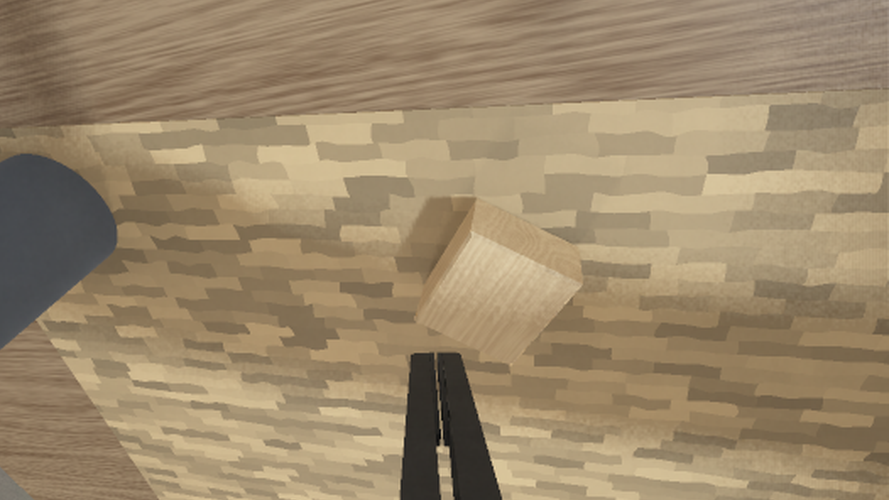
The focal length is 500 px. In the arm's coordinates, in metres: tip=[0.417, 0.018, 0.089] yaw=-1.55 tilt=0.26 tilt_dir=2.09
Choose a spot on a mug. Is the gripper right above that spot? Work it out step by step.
Mug: at (14, 254)
Spot straight below the gripper: (449, 292)
Error right in the picture ≈ -0.175 m
Error up in the picture ≈ 0.009 m
Picture right, in the arm's axes = (cos(yaw), sin(yaw)) = (cos(-1.55), sin(-1.55)) = (0.021, -1.000)
Picture up, in the arm's axes = (-sin(yaw), cos(yaw)) = (1.000, 0.021)
Move = error right * picture right + error up * picture up = -0.175 * (0.021, -1.000) + 0.009 * (1.000, 0.021) = (0.005, 0.175) m
New position = tip + move = (0.417, 0.018) + (0.005, 0.175) = (0.422, 0.193) m
Length of the move = sqrt(0.005^2 + 0.175^2) = 0.175 m
Lined up (within 0.02 m)? 0.175 >= 0.02, so no
